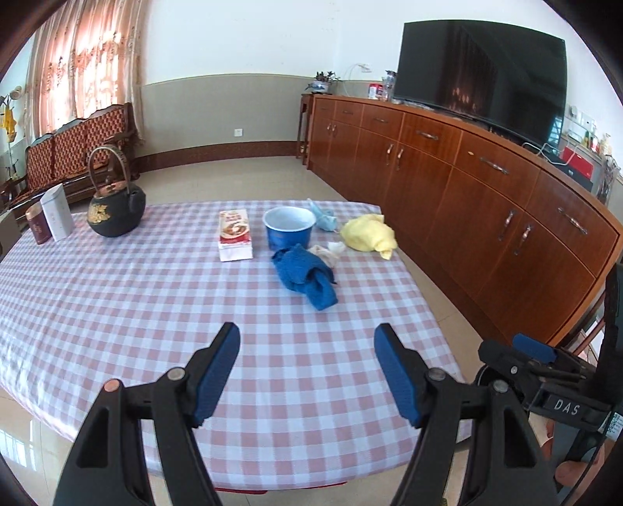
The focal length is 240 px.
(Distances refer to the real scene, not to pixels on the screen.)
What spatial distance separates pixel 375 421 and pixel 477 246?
909 mm

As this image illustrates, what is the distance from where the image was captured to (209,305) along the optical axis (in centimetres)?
29.0

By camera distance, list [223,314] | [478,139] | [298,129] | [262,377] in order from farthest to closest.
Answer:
[298,129] → [478,139] → [223,314] → [262,377]

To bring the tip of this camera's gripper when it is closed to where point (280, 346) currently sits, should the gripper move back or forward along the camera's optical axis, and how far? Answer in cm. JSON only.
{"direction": "forward", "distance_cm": 12.3}

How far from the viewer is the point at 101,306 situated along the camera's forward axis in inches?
10.05

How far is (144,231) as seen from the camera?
412mm

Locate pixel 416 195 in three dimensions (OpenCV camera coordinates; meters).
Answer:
(0.563, -0.353, 1.067)

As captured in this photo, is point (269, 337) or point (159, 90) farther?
point (159, 90)

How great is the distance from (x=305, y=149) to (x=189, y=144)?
124.7 centimetres

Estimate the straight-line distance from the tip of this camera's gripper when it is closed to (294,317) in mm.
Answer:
161

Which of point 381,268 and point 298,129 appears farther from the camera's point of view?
point 298,129

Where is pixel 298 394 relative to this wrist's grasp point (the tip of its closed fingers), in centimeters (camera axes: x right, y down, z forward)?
(-0.6, 9.3, 8.2)

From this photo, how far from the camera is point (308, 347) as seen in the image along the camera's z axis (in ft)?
0.842

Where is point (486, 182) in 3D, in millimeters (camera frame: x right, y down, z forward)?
(707, -321, 681)

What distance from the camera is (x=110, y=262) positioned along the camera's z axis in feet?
1.084

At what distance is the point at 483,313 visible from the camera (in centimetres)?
79.0

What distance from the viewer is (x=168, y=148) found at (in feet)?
6.621

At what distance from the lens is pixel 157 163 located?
6.720 ft

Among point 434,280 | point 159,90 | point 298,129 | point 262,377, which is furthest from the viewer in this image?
point 298,129

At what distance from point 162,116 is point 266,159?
4.203 feet

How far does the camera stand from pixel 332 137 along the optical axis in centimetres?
167.8

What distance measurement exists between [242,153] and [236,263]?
2436mm

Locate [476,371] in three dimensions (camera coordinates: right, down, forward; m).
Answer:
(0.676, 0.416, 0.681)

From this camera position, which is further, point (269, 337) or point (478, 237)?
point (478, 237)

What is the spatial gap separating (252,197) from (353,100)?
39.68 inches

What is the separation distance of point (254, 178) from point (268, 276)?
1820 mm

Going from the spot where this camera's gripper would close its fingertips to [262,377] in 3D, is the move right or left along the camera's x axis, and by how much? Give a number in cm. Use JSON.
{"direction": "left", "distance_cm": 4.3}
